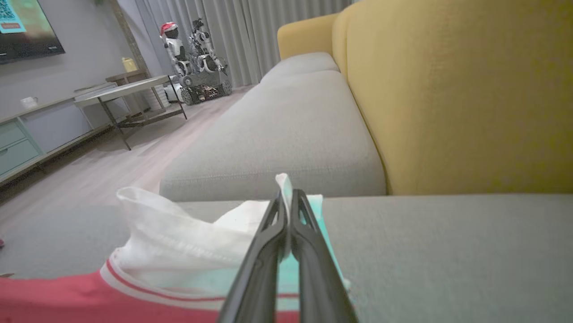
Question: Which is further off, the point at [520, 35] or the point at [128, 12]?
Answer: The point at [128, 12].

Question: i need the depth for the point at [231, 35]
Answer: 3.20 metres.

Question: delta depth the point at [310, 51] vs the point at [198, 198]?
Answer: 1.91 metres.

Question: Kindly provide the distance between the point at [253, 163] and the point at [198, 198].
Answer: 0.16 metres.

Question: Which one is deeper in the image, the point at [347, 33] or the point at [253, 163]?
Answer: The point at [347, 33].

